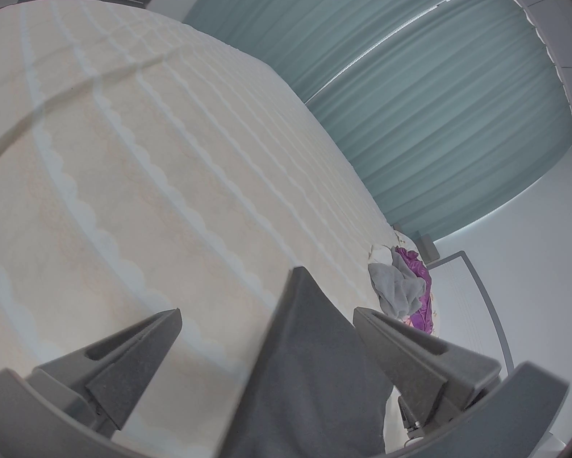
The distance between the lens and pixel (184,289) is 13.1 cm.
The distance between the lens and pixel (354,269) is 39.9 cm.
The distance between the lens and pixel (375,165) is 142.7 cm.
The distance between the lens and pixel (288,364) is 15.5 cm.
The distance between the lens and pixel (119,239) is 10.6 cm.
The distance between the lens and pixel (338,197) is 56.1 cm.
